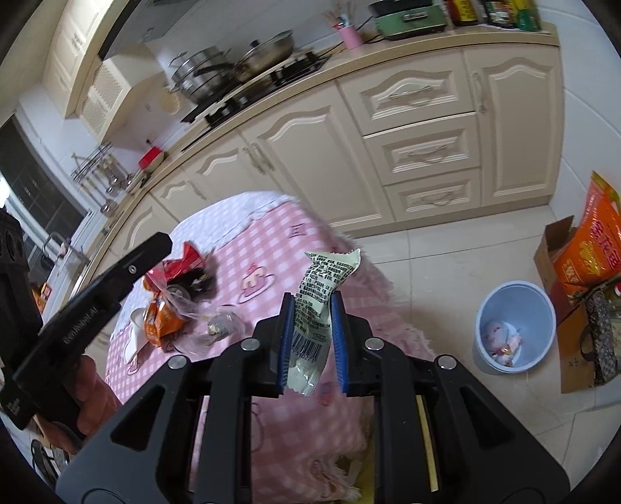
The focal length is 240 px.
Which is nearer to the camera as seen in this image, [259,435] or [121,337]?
[259,435]

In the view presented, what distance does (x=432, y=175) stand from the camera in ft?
2.612

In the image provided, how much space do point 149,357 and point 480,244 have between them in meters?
1.135

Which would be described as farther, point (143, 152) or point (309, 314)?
point (143, 152)

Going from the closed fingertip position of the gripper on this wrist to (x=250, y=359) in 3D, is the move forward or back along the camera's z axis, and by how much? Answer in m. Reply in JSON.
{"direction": "back", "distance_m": 0.056}

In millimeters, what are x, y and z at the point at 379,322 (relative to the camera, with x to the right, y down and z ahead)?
(81, 101, 269)

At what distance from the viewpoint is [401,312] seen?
2.814ft

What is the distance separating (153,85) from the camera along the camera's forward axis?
1.140 metres

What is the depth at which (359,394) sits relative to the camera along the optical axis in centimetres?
6.6

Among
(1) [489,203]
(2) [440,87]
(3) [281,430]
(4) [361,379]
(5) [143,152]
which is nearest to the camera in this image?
(4) [361,379]

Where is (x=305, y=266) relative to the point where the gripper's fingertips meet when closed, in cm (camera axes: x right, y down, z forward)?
(-0.9, -0.8, 11.8)

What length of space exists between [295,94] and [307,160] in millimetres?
266

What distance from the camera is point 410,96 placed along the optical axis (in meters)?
0.588

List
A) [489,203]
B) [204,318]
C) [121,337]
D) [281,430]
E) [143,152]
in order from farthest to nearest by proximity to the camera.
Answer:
[143,152]
[489,203]
[121,337]
[204,318]
[281,430]

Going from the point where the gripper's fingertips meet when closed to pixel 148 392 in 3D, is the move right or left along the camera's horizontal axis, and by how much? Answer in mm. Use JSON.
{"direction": "left", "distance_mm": 52}

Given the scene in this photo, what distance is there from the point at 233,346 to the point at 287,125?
81.0 centimetres

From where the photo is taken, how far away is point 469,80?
1.574 feet

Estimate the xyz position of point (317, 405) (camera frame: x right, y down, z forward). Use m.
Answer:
(0.004, 0.131, 0.155)

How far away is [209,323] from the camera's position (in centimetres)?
24.6

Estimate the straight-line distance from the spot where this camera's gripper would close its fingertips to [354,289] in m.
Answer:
0.134

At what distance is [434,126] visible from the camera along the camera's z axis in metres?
0.644

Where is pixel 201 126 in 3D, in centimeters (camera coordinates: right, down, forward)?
(-72.8, -73.7, 132.5)

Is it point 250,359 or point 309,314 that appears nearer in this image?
point 250,359

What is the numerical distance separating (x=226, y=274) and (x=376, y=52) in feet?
2.201

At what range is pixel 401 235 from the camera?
3.530ft

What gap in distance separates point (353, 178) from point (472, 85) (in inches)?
22.34

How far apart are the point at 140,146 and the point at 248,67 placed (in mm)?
1523
